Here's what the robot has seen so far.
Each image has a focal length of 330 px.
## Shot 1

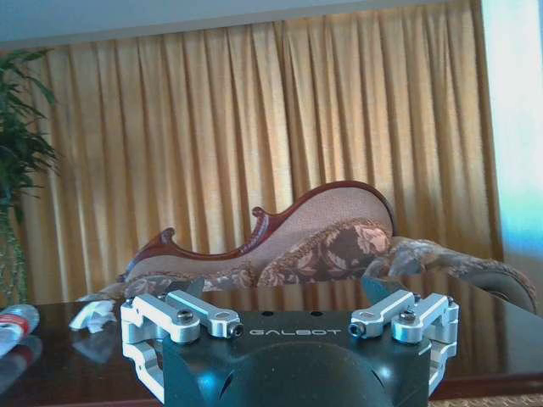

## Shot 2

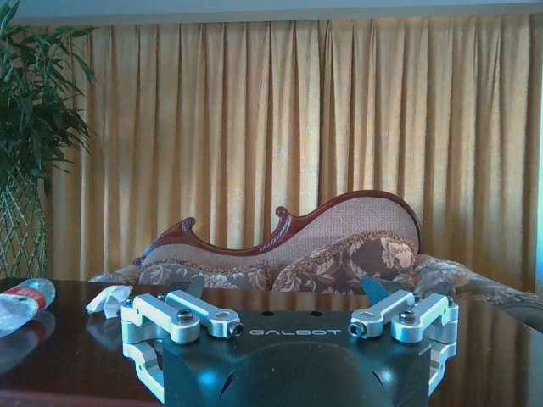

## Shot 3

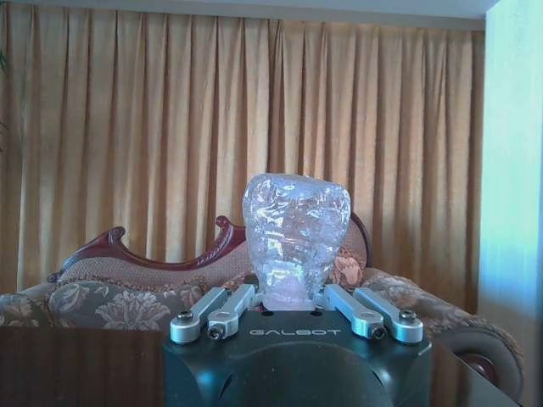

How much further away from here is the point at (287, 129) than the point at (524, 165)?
0.70m
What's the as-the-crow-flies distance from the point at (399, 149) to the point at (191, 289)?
1.77m
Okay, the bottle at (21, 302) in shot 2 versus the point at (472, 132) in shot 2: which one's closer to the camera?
the bottle at (21, 302) in shot 2
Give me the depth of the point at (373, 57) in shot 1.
2.53m
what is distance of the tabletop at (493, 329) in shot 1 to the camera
0.49m
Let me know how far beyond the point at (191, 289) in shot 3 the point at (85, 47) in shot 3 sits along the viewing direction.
0.72m
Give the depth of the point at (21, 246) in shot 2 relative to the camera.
1.97m
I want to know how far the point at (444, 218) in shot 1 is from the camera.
2.51m
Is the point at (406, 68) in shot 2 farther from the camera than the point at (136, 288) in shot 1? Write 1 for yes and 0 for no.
1
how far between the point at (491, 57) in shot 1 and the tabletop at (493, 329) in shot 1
2.18m
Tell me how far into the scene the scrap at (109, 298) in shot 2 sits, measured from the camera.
0.60m
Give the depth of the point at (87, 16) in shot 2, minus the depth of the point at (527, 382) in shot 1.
2.03m
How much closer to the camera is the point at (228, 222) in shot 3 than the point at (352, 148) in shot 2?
0.68m
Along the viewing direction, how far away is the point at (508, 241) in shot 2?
2.38m
